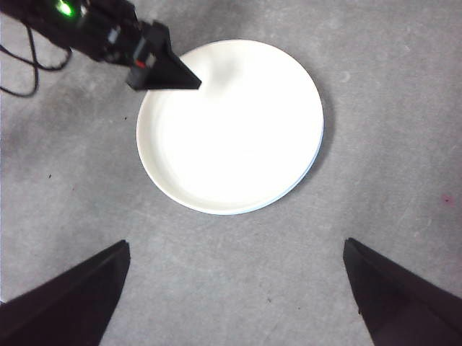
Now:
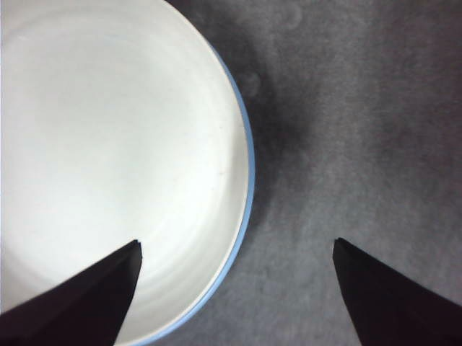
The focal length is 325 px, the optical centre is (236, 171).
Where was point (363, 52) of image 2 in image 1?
[378, 96]
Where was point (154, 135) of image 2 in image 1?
[266, 119]
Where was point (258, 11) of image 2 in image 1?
[328, 73]
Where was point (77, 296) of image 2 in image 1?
on the gripper
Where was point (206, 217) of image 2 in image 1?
[289, 159]
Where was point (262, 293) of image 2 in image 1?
[313, 204]
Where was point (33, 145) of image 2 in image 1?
[199, 116]
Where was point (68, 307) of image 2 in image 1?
on the gripper
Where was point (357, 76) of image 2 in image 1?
[375, 105]
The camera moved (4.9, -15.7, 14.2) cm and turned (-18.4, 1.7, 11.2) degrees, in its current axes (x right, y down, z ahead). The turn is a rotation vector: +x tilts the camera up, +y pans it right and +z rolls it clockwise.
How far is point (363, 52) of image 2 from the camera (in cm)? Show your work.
Match in image 1: (378, 96)
Lens distortion: small
Without the rotation = (378, 96) rotated by (18.4, -1.7, -11.2) degrees = (357, -56)
Parallax in y = -56 - 52 = -108 px
Pixels from centre = -56 - 171 = -227 px
Depth = (focal length * move down - pixels from centre * move ahead) / parallax = (325 * (-15.7) - (-227) * 14.2) / (-108) = (-5102.5 - (-3223.4)) / (-108) = -1879.1 / (-108) = 17.4 cm
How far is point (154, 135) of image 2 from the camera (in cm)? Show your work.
Match in image 1: (266, 119)
Lens distortion: small
Without the rotation = (266, 119) rotated by (18.4, -1.7, -11.2) degrees = (236, -2)
Parallax in y = -2 - 135 = -137 px
Pixels from centre = -2 - 171 = -173 px
Depth = (focal length * move down - pixels from centre * move ahead) / parallax = (325 * (-15.7) - (-173) * 14.2) / (-137) = (-5102.5 - (-2456.6)) / (-137) = -2645.9 / (-137) = 19.3 cm
